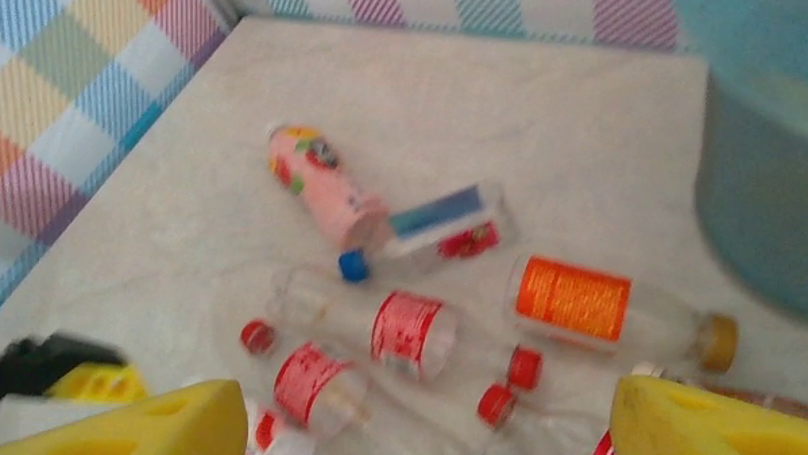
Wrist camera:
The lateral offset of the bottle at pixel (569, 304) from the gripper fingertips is 10.6 centimeters right.
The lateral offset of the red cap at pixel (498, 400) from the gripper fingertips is 5.4 centimeters right.
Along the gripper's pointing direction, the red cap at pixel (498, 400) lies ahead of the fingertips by 20.7 centimeters.
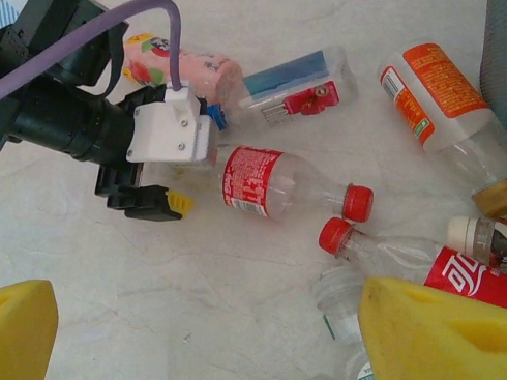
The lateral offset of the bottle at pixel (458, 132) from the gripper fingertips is 20.2 centimeters right.
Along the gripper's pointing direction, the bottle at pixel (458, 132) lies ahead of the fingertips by 22.4 centimeters.
